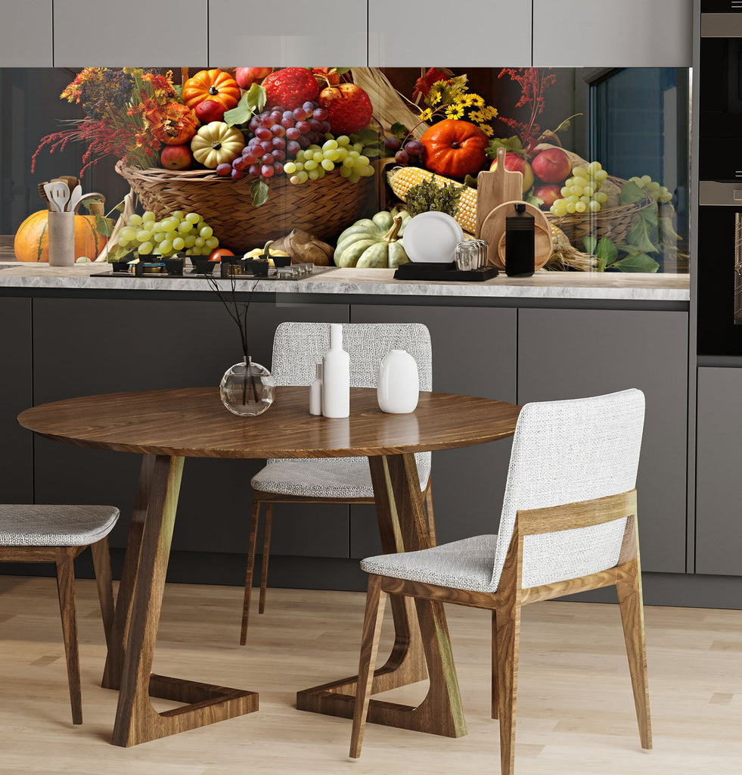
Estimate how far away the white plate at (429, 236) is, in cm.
716.4
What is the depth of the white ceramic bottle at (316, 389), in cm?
484.5
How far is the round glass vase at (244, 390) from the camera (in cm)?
479.2
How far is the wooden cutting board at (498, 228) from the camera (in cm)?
728.3
